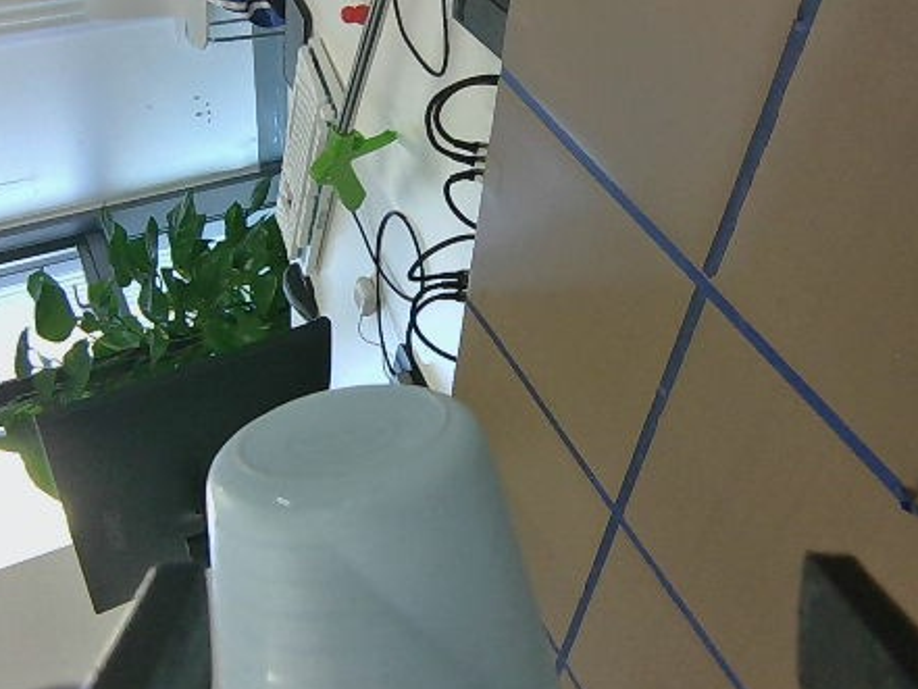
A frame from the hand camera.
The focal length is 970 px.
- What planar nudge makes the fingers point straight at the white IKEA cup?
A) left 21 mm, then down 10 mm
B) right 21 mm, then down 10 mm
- A
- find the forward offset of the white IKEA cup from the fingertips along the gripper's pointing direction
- 10 mm
